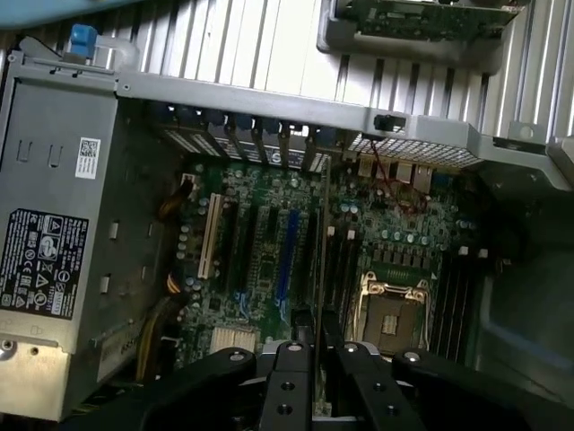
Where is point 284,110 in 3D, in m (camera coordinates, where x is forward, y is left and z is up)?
(0.219, 0.001, 0.067)

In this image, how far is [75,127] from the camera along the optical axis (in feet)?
0.726

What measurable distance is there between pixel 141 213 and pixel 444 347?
1.051 feet

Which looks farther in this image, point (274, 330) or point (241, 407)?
point (274, 330)

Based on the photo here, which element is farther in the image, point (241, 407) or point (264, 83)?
point (264, 83)

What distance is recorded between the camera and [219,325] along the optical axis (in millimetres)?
365

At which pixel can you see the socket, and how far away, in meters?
[395, 310], 0.363 meters

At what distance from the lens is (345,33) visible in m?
0.365

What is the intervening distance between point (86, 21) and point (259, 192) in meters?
0.274

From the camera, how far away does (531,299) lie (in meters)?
0.297

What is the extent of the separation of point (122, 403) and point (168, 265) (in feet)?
0.996

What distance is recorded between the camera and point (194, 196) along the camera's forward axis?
365 mm

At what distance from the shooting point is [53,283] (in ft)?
0.716

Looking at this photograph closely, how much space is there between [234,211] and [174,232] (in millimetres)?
66

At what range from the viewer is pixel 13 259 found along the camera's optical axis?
21.7 cm

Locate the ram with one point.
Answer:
(320, 243)

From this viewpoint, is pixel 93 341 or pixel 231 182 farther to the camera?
pixel 231 182

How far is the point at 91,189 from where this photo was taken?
0.221 meters

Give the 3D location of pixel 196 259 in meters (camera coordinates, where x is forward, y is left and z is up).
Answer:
(0.366, 0.093, -0.042)
